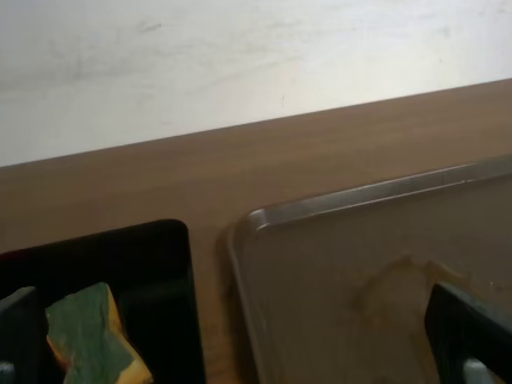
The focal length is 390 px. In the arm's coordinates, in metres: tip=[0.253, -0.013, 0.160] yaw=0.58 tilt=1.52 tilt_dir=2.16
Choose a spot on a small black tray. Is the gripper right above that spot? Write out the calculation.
Small black tray: pixel (135, 258)
Going straight down, the gripper lands: below the image
Offset right in the image ~ -0.113 m
Offset up in the image ~ 0.201 m
Image right, in the arm's axes = (cos(yaw), sin(yaw)) = (cos(0.58), sin(0.58)) = (0.836, 0.548)
Image up, in the arm's axes = (-sin(yaw), cos(yaw)) = (-0.548, 0.836)
Move = offset right * image right + offset up * image up = -0.113 * (0.836, 0.548) + 0.201 * (-0.548, 0.836) = (-0.205, 0.106) m
Target = tip + move = (0.253, -0.013) + (-0.205, 0.106) = (0.048, 0.093) m
Length of the move = sqrt((-0.205)**2 + 0.106**2) = 0.231 m
Lined up (within 0.02 m)? 0.231 >= 0.02, so no
